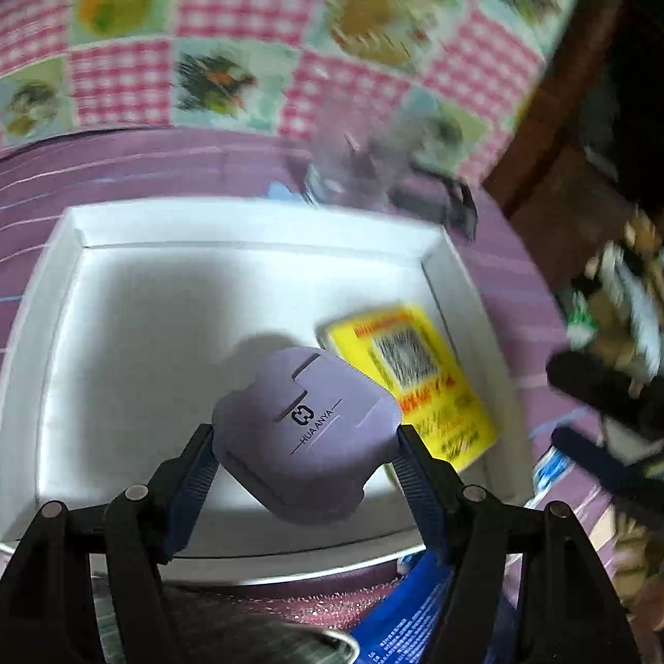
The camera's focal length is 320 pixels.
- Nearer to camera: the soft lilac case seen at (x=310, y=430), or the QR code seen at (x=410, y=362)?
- That's the soft lilac case.
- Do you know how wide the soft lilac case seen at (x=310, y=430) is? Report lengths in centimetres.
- 5.7 cm
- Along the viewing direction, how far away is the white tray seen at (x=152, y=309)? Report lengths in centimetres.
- About 17.4 cm.
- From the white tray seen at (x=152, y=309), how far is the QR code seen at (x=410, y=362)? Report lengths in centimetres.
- Approximately 15.4 cm.
